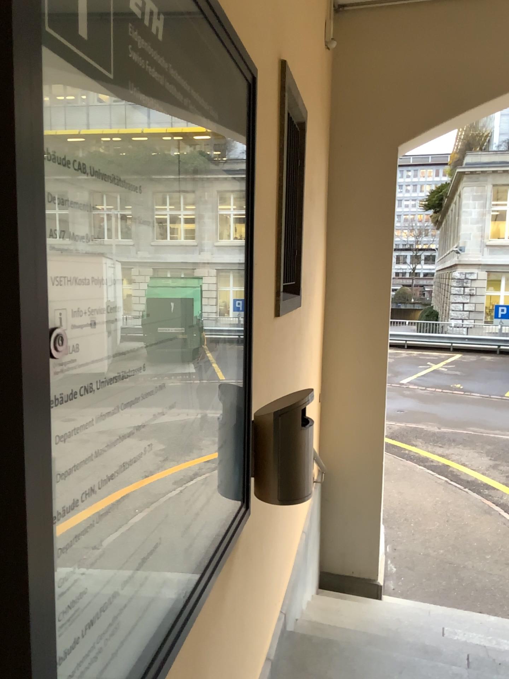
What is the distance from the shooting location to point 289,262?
2477 millimetres

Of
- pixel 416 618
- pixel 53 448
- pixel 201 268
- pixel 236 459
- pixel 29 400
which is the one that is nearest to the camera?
pixel 29 400

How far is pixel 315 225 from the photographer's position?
281 centimetres

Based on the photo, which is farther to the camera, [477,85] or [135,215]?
[477,85]

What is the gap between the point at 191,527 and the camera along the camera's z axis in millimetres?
1075

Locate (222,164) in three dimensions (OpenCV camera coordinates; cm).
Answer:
(-7, -36, 122)

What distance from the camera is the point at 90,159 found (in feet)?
2.16

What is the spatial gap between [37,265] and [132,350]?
1.01 feet

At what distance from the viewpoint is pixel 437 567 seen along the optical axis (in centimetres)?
473

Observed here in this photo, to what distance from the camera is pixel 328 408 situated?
13.4ft

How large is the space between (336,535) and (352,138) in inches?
114

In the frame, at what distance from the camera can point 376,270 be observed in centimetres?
395

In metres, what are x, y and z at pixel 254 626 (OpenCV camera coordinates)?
(0.00, 0.99, 1.89)

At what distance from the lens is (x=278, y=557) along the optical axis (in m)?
2.23

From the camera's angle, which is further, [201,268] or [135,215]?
[201,268]

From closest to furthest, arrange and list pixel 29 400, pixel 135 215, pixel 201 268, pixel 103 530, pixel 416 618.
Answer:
1. pixel 29 400
2. pixel 103 530
3. pixel 135 215
4. pixel 201 268
5. pixel 416 618

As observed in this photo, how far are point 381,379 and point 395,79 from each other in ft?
6.77

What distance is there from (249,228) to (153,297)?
0.86 m

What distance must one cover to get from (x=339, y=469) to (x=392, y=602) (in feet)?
3.17

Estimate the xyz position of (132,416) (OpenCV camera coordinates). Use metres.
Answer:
(-0.17, 0.12, 0.80)

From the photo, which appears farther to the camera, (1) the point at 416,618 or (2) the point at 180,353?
(1) the point at 416,618

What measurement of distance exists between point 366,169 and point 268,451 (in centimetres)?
280

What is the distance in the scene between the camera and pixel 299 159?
257 cm
